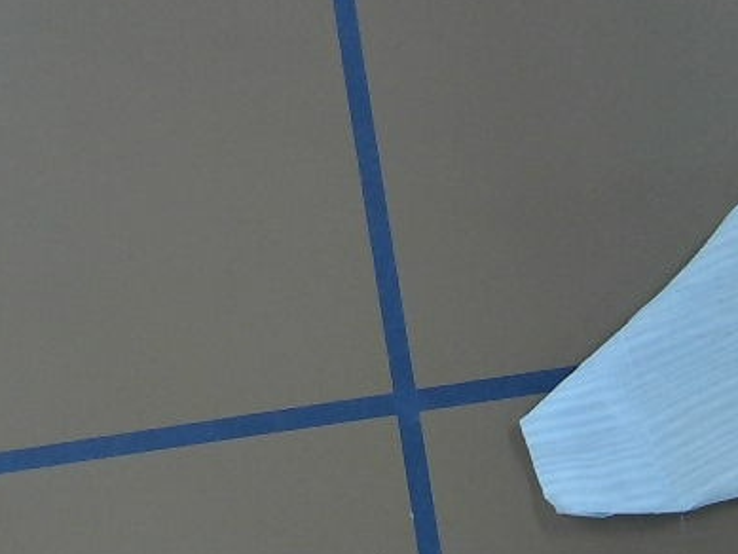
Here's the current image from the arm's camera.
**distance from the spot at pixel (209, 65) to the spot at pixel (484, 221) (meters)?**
Approx. 0.147 meters.

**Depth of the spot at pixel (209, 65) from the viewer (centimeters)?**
Approx. 41.5 centimeters.

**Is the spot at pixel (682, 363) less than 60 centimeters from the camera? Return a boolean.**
True

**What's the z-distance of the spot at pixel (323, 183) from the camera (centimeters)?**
Approx. 40.7 centimeters.

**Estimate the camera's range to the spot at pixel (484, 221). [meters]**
Approx. 0.404 meters.

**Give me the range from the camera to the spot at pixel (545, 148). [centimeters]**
Approx. 40.8 centimeters.

